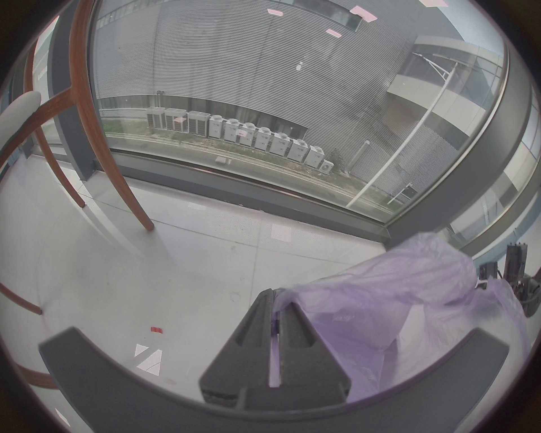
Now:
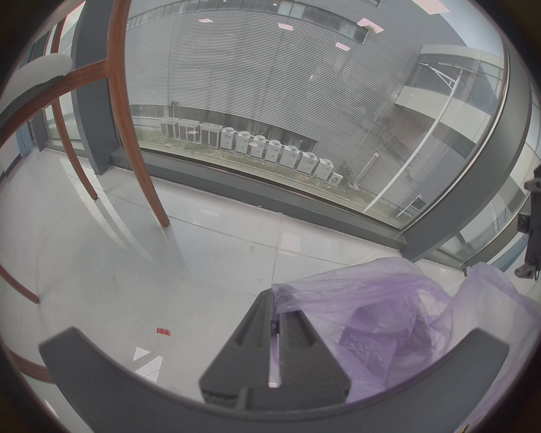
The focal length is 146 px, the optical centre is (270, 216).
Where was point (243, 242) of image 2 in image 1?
[225, 243]
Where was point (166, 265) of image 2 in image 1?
[154, 269]
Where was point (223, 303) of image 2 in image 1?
[207, 301]
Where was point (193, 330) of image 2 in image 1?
[182, 327]
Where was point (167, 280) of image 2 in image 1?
[155, 283]
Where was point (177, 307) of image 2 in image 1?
[166, 307]
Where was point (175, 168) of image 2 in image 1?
[157, 171]
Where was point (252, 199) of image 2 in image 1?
[233, 198]
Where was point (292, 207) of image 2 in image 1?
[273, 206]
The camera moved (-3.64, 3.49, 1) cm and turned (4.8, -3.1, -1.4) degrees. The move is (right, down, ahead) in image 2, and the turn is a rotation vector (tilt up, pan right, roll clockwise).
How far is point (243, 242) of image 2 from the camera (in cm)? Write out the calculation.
In image 1: (225, 243)
Lens distortion: small
With the camera's turn undone = (225, 243) rotated by (-4.8, 3.1, 1.4) degrees = (232, 254)
Parallax in y = 254 − 242 = 12 px
Pixels from centre = 254 − 216 = 38 px
Depth = (focal length × move down − pixels from centre × move ahead) / parallax = (146 × 3.49 − 38 × 1) / 12 = (509.54 − 38) / 12 = 471.54 / 12 = 39.3 cm
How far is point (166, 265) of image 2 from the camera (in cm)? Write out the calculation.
In image 1: (154, 269)
Lens distortion: too large to triangulate
Depth by eye ≈ 29.4 cm
